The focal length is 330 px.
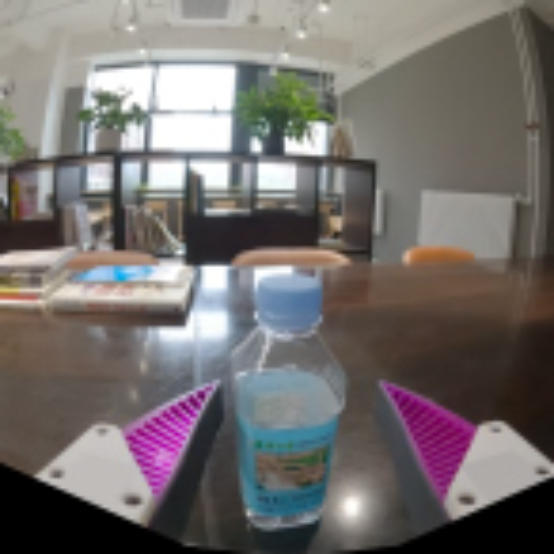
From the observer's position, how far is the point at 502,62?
84.31 inches

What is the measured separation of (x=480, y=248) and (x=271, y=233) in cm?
238.3

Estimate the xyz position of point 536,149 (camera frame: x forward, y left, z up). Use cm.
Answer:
(196.6, -216.6, 103.1)

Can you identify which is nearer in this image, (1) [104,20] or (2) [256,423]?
(2) [256,423]

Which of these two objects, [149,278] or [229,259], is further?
[229,259]

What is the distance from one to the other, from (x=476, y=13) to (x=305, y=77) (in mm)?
4209

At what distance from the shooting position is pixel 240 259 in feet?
3.37

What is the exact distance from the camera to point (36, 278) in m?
0.56

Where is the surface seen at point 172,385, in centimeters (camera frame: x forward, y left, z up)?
(36.0, 12.2, -12.7)

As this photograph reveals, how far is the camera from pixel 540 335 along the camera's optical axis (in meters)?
0.46

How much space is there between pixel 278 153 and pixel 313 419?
6.023 ft

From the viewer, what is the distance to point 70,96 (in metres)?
4.77

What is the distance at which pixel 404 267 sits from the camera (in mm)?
1011

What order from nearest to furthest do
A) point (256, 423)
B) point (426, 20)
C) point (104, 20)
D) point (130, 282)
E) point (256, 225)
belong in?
point (256, 423)
point (130, 282)
point (256, 225)
point (426, 20)
point (104, 20)

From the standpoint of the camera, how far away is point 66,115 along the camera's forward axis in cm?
487.0

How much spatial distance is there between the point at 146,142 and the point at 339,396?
6458 millimetres

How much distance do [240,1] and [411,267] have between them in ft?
11.32

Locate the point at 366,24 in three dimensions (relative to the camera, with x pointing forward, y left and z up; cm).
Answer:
(419.5, -144.6, 419.7)

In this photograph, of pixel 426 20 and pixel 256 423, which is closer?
pixel 256 423

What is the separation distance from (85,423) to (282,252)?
0.87 m

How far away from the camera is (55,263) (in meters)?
0.60

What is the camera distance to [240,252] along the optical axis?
1803mm

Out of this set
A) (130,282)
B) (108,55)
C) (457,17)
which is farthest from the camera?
(108,55)
